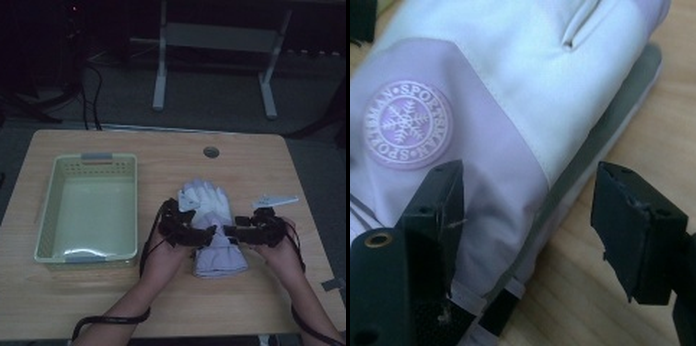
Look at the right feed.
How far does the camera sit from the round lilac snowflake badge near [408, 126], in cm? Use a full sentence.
The camera sees the round lilac snowflake badge near [408, 126] at a depth of 8.6 cm.
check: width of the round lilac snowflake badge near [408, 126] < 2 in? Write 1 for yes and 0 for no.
1
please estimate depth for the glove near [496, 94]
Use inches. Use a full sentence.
The z-distance from the camera to the glove near [496, 94] is 3.7 in.
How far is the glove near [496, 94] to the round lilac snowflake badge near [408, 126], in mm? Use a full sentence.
As the crow flies, the glove near [496, 94] to the round lilac snowflake badge near [408, 126] is 27 mm.
